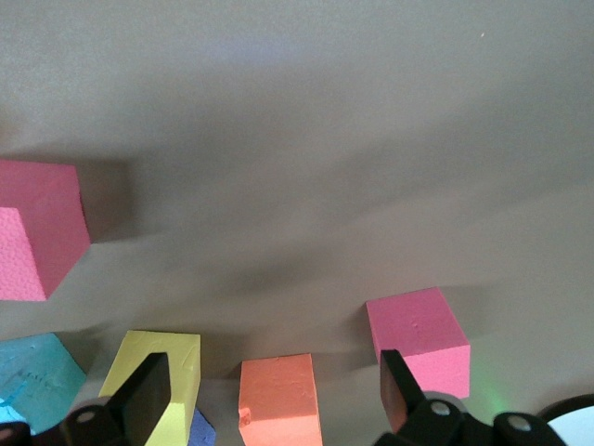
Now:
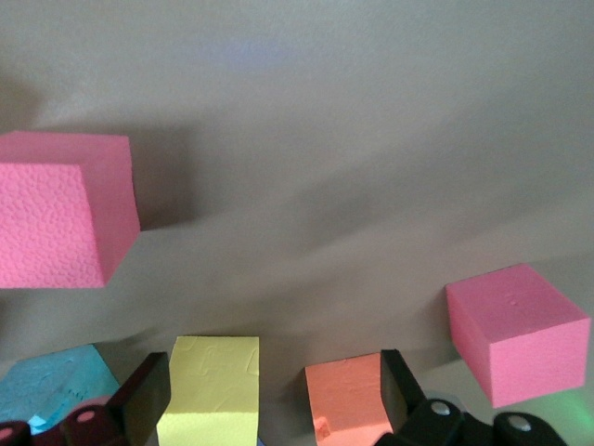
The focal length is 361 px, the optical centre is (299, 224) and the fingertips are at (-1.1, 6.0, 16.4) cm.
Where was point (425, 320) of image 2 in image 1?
[349, 329]
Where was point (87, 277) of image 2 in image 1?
[31, 292]
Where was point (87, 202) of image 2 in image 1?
[26, 236]
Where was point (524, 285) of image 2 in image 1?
[429, 309]
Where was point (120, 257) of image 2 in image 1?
[65, 272]
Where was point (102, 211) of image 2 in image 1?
[43, 239]
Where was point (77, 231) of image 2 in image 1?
[19, 258]
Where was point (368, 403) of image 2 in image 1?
[287, 398]
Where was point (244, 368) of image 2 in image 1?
[181, 363]
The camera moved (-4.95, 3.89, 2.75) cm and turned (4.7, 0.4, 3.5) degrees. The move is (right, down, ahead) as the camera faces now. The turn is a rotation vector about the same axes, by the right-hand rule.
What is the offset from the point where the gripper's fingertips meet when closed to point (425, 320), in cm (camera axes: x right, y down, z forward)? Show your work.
In image 1: (349, 329)
Lens distortion: small
Corrected for the turn = (349, 329) rotated by (-4.7, -0.4, -3.5) degrees = (355, 359)
Disparity in x = 355 − 425 = -70 px
Pixels from centre = 355 − 299 = 56 px
Depth = (focal length × move right − pixels from centre × move ahead) / disparity = (361 × (-4.95) − 56 × 2.75) / (-70) = (-1786.95 − 154) / (-70) = -1940.95 / (-70) = 27.7 cm
Right of the camera = (x − centre x) × depth / focal length = (425 − 299) × 27.7 / 361 = 9.7 cm
Down from the camera = (y − centre y) × depth / focal length = (320 − 224) × 27.7 / 361 = 7.4 cm
From the fingertips = (right, down, depth) − fingertips = (9.7, 7.4, 27.7) − (-1.1, 6.0, 16.4) = (10.8, 1.4, 11.3) cm
Is that point where the fingertips would close? no
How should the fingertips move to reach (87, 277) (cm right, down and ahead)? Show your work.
In image 1: (31, 292)
Lens distortion: small
Corrected for the turn = (31, 292) rotated by (-4.7, -0.4, -3.5) degrees = (27, 341)
Disparity in y = 341 − 277 = 64 px
Pixels from centre = 341 − 224 = 117 px
Depth = (focal length × move down − pixels from centre × move ahead) / disparity = (361 × 3.89 − 117 × 2.75) / 64 = (1404.29 − 321.75) / 64 = 1082.54 / 64 = 16.9 cm
Right of the camera = (x − centre x) × depth / focal length = (87 − 299) × 16.9 / 361 = -9.9 cm
Down from the camera = (y − centre y) × depth / focal length = (277 − 224) × 16.9 / 361 = 2.5 cm
From the fingertips = (right, down, depth) − fingertips = (-9.9, 2.5, 16.9) − (-1.1, 6.0, 16.4) = (-8.8, -3.5, 0.5) cm
Is that point where the fingertips would close? no
